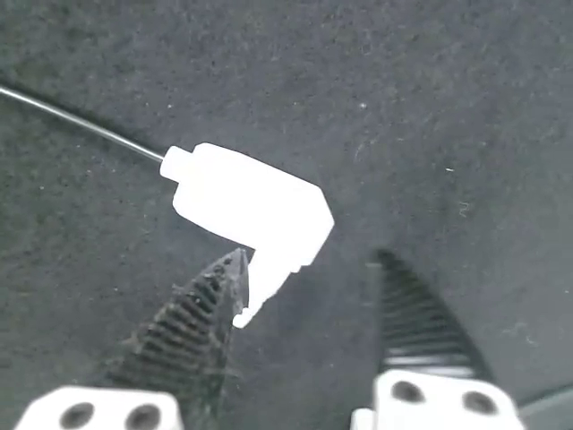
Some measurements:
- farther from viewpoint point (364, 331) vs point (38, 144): point (364, 331)
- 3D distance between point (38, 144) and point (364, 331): 15.4 cm
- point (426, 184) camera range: 16.6 cm
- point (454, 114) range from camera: 15.5 cm
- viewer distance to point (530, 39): 14.8 cm
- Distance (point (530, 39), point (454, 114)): 3.6 cm
